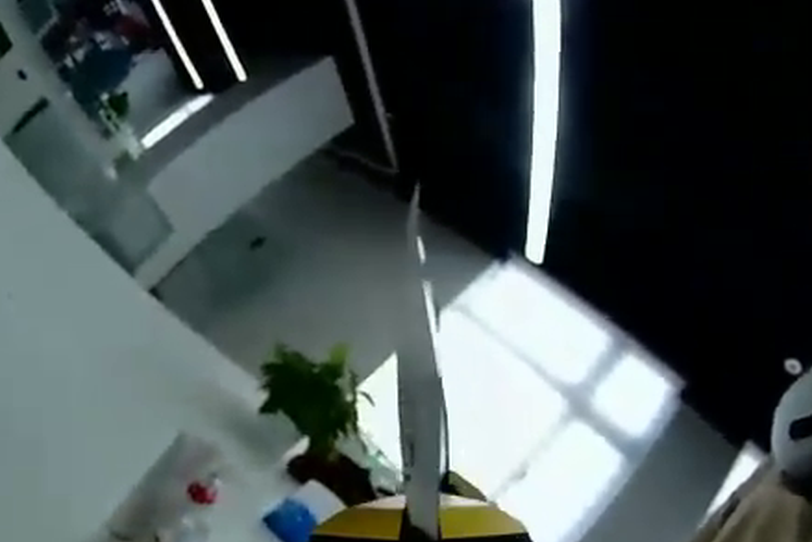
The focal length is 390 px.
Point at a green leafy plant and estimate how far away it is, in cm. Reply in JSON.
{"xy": [317, 396], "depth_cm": 106.6}
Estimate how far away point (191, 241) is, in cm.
260.7
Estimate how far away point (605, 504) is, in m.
2.057
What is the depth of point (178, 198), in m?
2.304
